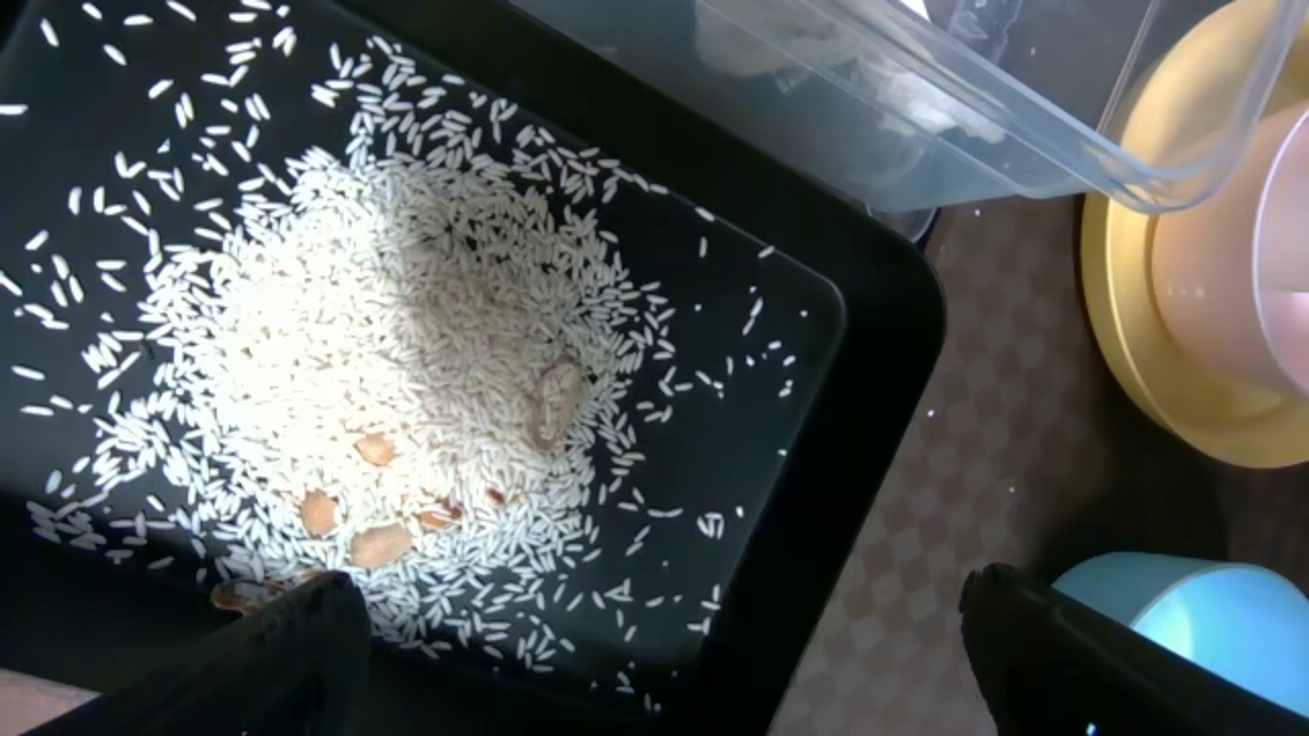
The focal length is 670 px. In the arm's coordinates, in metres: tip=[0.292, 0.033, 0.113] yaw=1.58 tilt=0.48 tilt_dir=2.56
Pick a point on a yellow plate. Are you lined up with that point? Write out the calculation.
Yellow plate: pixel (1238, 420)
Where the gripper would land: (550, 452)
Error right in the image ≈ 0.290 m
Error up in the image ≈ 0.003 m
Image right, in the arm's axes = (cos(yaw), sin(yaw)) = (cos(1.58), sin(1.58)) = (-0.009, 1.000)
Image up, in the arm's axes = (-sin(yaw), cos(yaw)) = (-1.000, -0.009)
Move = error right × image right + error up × image up = 0.290 × (-0.009, 1.000) + 0.003 × (-1.000, -0.009) = (-0.006, 0.290) m
Target = tip + move = (0.292, 0.033) + (-0.006, 0.290) = (0.286, 0.323) m
Distance to move = √((-0.006)² + 0.290²) = 0.290 m
Lined up (within 0.02 m)? 0.290 ≥ 0.02, so no
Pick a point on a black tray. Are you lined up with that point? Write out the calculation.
Black tray: pixel (725, 692)
Where the gripper would land: (550, 452)
Error right in the image ≈ 0.057 m
Error up in the image ≈ -0.083 m
Image right, in the arm's axes = (cos(yaw), sin(yaw)) = (cos(1.58), sin(1.58)) = (-0.009, 1.000)
Image up, in the arm's axes = (-sin(yaw), cos(yaw)) = (-1.000, -0.009)
Move = error right × image right + error up × image up = 0.057 × (-0.009, 1.000) + (-0.083) × (-1.000, -0.009) = (0.082, 0.058) m
Target = tip + move = (0.292, 0.033) + (0.082, 0.058) = (0.374, 0.091) m
Distance to move = √(0.082² + 0.058²) = 0.100 m
Lined up (within 0.02 m)? 0.100 ≥ 0.02, so no
